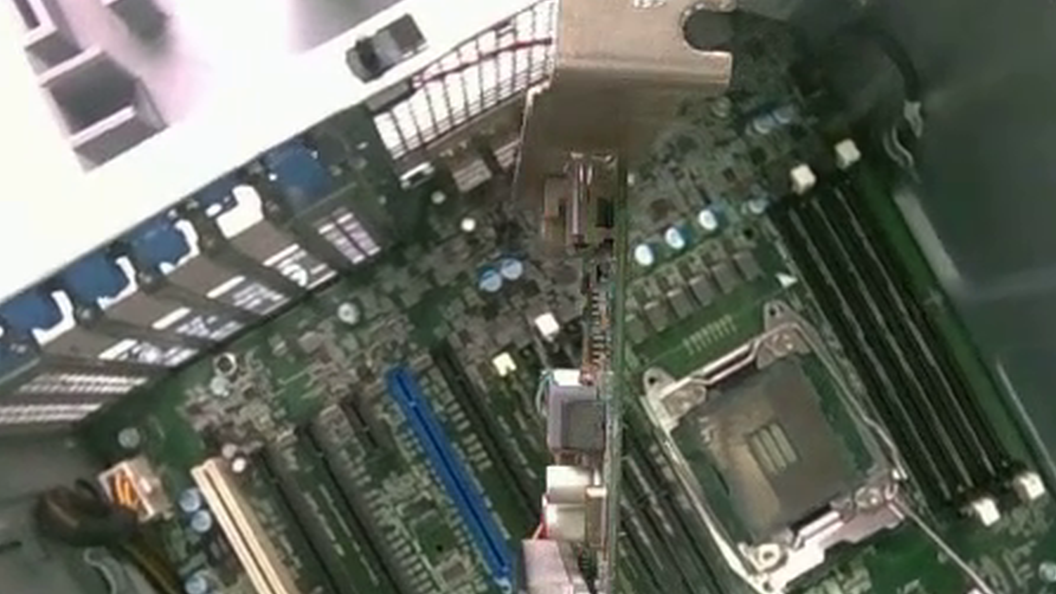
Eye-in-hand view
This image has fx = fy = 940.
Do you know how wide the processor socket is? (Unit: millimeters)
76mm
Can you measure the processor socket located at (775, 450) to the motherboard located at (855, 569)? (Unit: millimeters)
58mm
